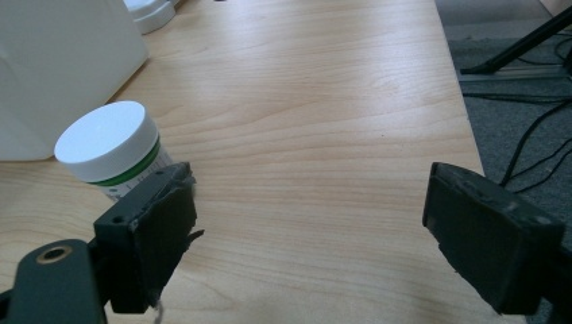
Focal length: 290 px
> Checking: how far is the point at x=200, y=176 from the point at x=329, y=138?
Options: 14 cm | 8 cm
8 cm
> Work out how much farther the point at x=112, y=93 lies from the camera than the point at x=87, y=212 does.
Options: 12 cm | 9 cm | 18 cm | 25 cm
9 cm
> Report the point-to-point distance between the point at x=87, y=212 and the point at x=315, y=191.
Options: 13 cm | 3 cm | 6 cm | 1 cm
13 cm
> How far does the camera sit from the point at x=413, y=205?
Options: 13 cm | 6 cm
13 cm
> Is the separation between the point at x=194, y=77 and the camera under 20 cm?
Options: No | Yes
No
